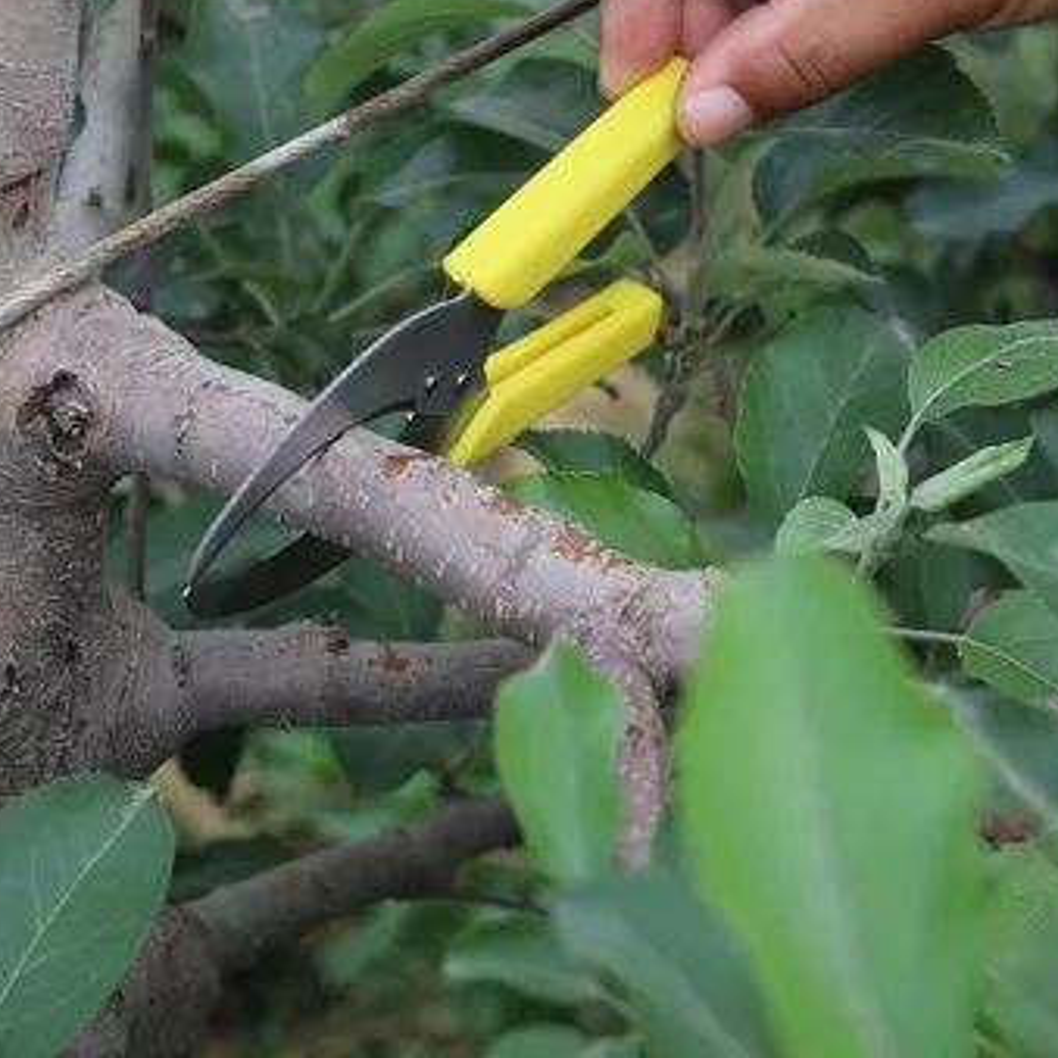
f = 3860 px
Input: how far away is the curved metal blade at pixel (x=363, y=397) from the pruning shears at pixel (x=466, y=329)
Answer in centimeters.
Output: around 4.0 cm
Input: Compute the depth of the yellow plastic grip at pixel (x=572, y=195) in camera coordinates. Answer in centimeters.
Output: around 97.8 cm
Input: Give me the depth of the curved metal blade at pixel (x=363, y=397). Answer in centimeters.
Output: around 93.6 cm
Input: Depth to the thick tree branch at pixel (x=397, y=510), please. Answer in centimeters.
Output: around 85.7 cm
